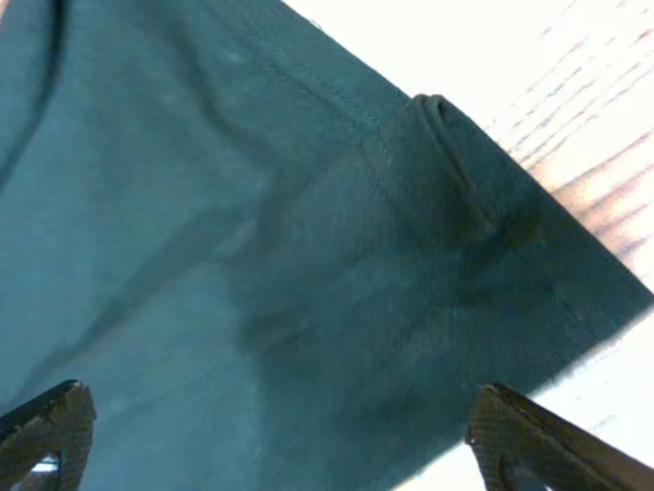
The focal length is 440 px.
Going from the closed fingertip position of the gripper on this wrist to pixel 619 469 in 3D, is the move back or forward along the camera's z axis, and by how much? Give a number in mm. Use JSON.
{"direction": "back", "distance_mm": 31}

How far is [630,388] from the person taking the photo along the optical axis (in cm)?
15.3

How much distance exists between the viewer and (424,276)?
162 millimetres

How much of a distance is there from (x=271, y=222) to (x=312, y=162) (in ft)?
0.09

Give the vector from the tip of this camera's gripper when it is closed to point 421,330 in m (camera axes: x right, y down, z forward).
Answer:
(0.044, -0.004, 0.071)

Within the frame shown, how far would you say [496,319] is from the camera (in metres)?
0.16

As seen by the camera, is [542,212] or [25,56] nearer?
[542,212]

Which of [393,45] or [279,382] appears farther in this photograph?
[279,382]

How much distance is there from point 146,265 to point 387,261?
0.10 m

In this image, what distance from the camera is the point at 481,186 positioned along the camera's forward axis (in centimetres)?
15.3

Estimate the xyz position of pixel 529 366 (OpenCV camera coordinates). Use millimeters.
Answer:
(68, 41, 158)

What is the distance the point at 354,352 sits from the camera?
0.565ft

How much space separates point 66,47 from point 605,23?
203 mm

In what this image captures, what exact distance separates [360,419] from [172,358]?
0.09m

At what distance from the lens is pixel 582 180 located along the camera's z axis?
5.77 inches

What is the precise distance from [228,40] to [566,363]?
167 millimetres

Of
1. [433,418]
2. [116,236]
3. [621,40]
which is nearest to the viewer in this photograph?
[621,40]

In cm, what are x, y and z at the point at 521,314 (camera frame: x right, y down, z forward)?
(6.5, 2.3, 15.6)

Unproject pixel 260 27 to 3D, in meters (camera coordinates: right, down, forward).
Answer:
(-0.025, -0.081, 0.162)

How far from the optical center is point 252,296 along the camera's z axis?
0.588 feet

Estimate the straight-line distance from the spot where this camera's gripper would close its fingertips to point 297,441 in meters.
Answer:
0.10

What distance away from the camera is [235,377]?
18.6 cm

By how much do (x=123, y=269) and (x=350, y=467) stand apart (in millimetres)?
129

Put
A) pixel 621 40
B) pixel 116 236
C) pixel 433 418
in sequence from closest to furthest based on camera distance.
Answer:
pixel 621 40, pixel 433 418, pixel 116 236

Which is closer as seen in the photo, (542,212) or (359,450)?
(542,212)

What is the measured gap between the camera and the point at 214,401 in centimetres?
19.1

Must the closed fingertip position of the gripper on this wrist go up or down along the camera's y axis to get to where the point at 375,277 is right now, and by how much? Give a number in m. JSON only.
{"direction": "up", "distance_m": 0.023}
